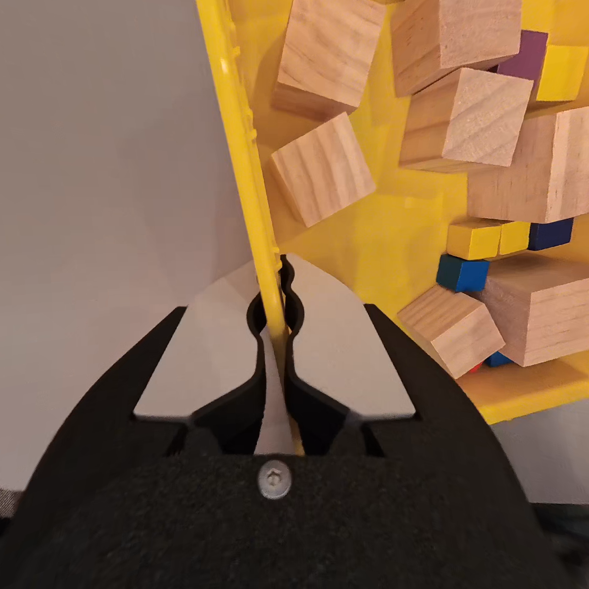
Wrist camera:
[request] Looking at this photo, what's the depth of the point at (396, 210), in cm?
[reply] Around 18.2 cm.
[request] How far away does the point at (485, 379) sit from the point where this was shot, in cm?
[reply] Looks like 20.8 cm.
[request] Find which of the point at (584, 104) and the point at (427, 582) lies farther from the camera.
[reply] That's the point at (584, 104).
[request] Which one's further back, the point at (494, 44) or the point at (5, 204)?
[reply] The point at (5, 204) is deeper.
